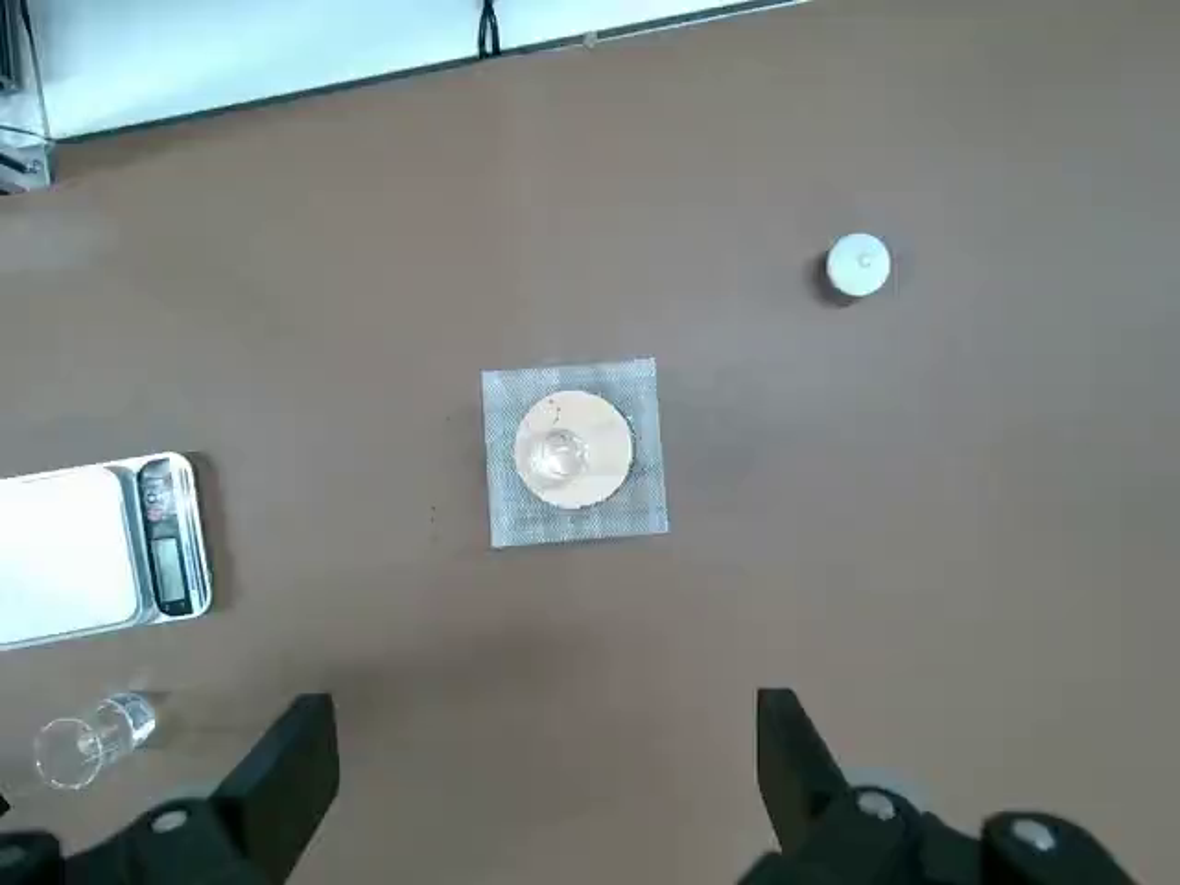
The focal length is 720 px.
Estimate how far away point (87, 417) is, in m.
0.652
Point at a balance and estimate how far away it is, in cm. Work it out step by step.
Location: (100, 539)
Edge pixels: (81, 466), (109, 630)
Span in pixels = sqrt((109 - 81)**2 + (630 - 466)**2) = 166 px
True span ~ 14.5 cm
Depth = focal length * true span / span in pixels = 720 * 14.5 / 166 = 62.9 cm
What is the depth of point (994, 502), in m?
0.617
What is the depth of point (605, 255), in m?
0.633
